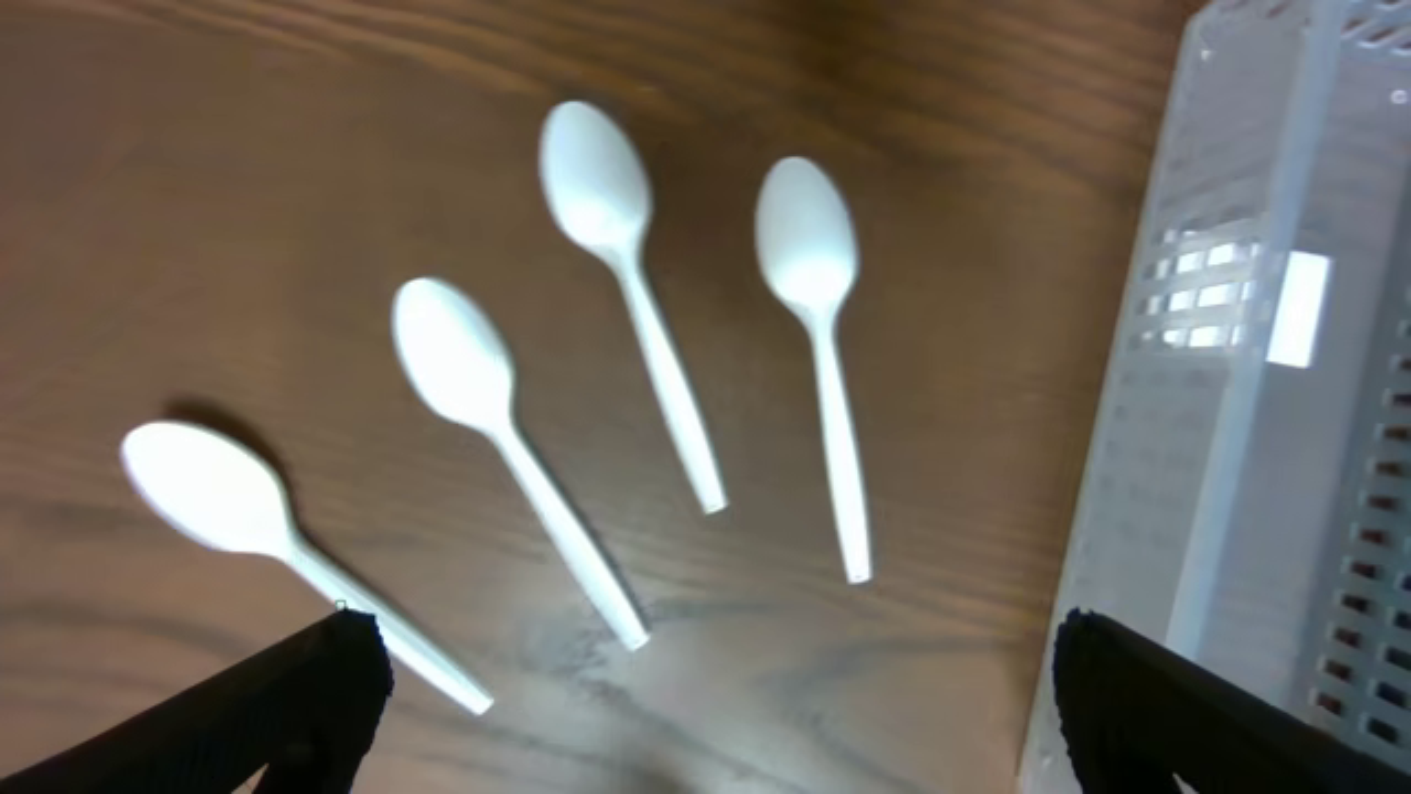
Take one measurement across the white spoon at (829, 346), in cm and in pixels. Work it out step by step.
Real size ~ 14.1 cm
Edge pixels: (786, 159), (866, 507)
Size in the image = sqrt((866 - 786)**2 + (507 - 159)**2) = 357 px
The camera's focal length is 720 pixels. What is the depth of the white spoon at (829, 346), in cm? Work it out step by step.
Distance = focal length * real size / size in the image = 720 * 14.1 / 357 = 28.4 cm
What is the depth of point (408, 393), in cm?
28.2
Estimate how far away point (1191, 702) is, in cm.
6.9
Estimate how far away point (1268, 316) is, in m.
0.20
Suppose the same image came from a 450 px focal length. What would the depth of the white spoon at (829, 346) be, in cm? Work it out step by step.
Distance = focal length * real size / size in the image = 450 * 14.1 / 357 = 17.8 cm
